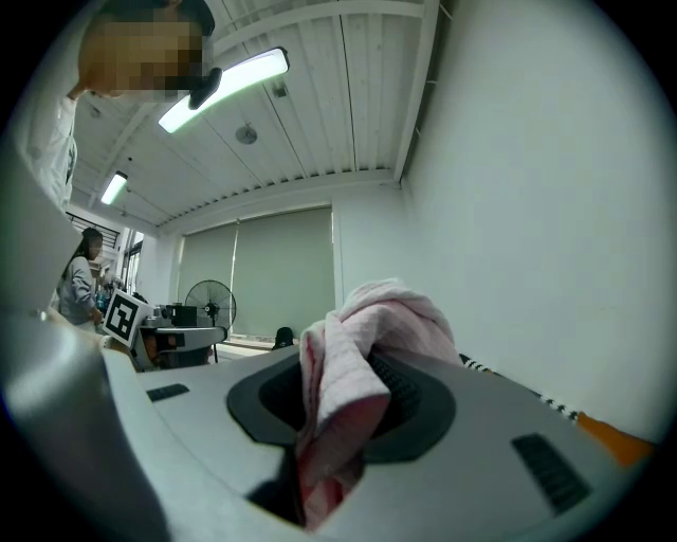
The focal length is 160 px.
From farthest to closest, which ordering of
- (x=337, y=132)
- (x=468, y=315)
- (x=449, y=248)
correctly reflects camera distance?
(x=337, y=132), (x=449, y=248), (x=468, y=315)

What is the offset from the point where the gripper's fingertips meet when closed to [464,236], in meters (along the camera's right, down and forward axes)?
(0.858, -0.257, 0.834)

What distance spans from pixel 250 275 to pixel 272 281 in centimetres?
40.8

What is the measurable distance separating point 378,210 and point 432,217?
78.8 cm

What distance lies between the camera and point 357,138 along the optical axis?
5.069 feet

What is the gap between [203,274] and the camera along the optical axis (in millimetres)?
2335

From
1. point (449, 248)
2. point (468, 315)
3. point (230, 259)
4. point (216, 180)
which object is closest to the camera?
point (468, 315)

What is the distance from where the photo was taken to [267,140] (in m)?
1.46

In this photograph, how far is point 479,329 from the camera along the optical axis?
79.5 centimetres

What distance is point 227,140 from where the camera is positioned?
1.32 metres

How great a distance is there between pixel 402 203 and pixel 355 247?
88.5 centimetres

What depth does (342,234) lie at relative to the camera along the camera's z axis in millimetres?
2014

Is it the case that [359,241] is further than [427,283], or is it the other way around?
[359,241]

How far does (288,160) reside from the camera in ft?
5.93

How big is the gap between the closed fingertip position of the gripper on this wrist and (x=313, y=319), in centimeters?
206.2

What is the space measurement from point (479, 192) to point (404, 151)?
1.14 meters

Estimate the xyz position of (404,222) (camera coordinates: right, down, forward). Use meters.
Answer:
(0.806, -0.557, 1.946)

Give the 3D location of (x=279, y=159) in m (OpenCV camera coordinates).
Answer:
(-0.807, -1.383, 1.771)

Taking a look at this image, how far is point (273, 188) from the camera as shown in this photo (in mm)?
2193

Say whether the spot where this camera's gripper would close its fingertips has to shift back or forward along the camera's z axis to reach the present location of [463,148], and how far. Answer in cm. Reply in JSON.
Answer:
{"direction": "forward", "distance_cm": 64.1}

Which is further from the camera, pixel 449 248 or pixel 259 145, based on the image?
pixel 259 145

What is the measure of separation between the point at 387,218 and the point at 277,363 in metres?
2.12

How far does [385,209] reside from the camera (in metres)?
2.02

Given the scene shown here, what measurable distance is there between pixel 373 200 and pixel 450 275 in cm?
139.3

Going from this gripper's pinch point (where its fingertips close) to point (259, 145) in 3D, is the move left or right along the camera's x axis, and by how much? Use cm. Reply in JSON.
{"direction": "left", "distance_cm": 97.2}

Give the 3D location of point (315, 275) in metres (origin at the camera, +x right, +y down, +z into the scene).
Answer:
(-0.355, 0.131, 2.130)
